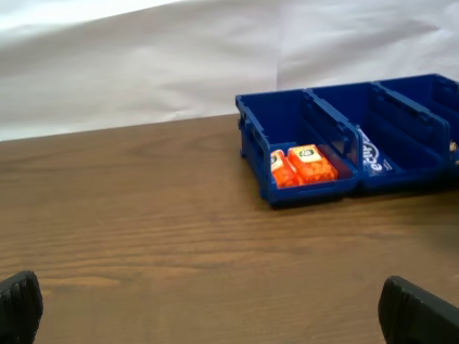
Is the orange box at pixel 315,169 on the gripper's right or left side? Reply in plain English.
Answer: In this image, the orange box at pixel 315,169 sits on the gripper's right.
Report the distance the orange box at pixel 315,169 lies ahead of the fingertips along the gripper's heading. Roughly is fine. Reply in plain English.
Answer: The forward distance from the fingertips along the approach axis to the orange box at pixel 315,169 is 29 cm.
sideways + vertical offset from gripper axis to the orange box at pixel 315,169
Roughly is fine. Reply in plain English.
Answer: In the end effector's frame, pointing the fingers straight at the orange box at pixel 315,169 calls for a shift of 11 cm right and 11 cm down.
